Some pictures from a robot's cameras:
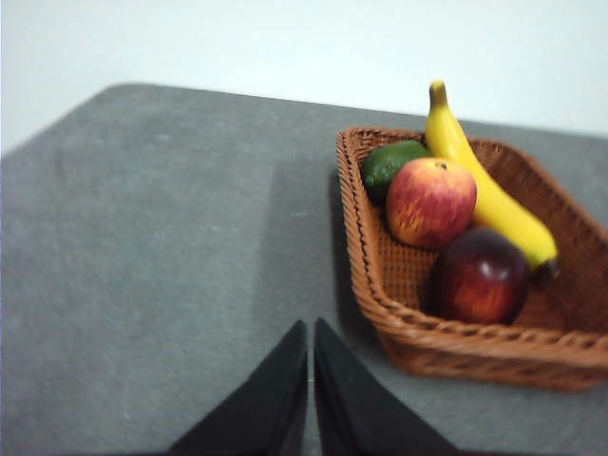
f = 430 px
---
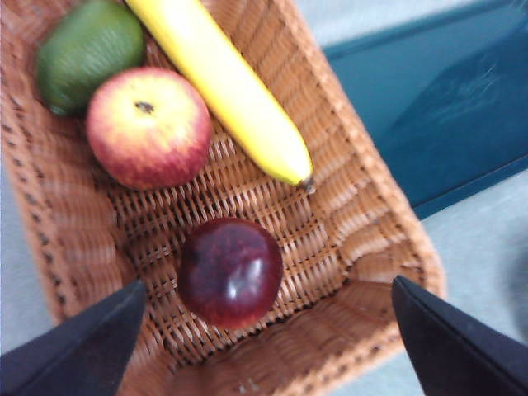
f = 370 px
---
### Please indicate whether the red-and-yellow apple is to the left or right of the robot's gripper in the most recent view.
Left

